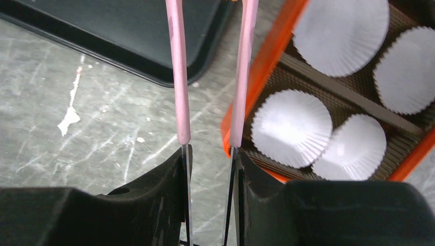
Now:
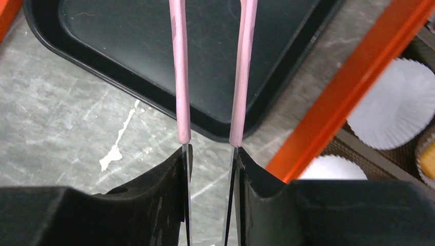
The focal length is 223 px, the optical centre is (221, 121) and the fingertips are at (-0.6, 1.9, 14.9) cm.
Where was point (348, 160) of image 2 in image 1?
[306, 93]
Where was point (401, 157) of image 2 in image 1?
[361, 84]
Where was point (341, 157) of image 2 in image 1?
[299, 90]
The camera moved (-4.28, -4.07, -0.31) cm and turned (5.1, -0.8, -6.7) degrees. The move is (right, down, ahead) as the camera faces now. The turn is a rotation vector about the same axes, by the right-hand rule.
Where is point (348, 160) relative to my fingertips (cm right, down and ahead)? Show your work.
Same point in image 1: (306, 93)
Lens distortion: small
Corrected for the turn = (306, 93) rotated by (-5.1, 0.8, 6.7) degrees = (311, 123)
Shift in x = 311 − 348 = -37 px
Pixels from centre = 311 − 221 = 90 px
Depth = (focal length × move right − pixels from centre × move ahead) / shift = (223 × (-4.28) − 90 × (-0.31)) / (-37) = (-954.44 − (-27.9)) / (-37) = -926.54 / (-37) = 25.0 cm
Right of the camera = (x − centre x) × depth / focal length = (348 − 221) × 25.0 / 223 = 14.2 cm
Down from the camera = (y − centre y) × depth / focal length = (160 − 121) × 25.0 / 223 = 4.4 cm
From the fingertips = (right, down, depth) − fingertips = (14.2, 4.4, 25.0) − (-0.6, 1.9, 14.9) = (14.8, 2.5, 10.1) cm
Between the fingers? no
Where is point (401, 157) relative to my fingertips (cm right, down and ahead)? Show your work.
Same point in image 1: (361, 84)
Lens distortion: small
Corrected for the turn = (361, 84) rotated by (-5.1, 0.8, 6.7) degrees = (367, 121)
Shift in y = 121 − 157 = -36 px
Pixels from centre = 121 − 121 = 0 px
Depth = (focal length × move down − pixels from centre × move ahead) / shift = (223 × (-4.07) − 0 × (-0.31)) / (-36) = (-907.61 − 0) / (-36) = -907.61 / (-36) = 25.2 cm
Right of the camera ≈ 20.6 cm
Down from the camera ≈ 4.0 cm
From the fingertips = (right, down, depth) − fingertips = (20.6, 4.0, 25.2) − (-0.6, 1.9, 14.9) = (21.2, 2.1, 10.3) cm
Between the fingers? no
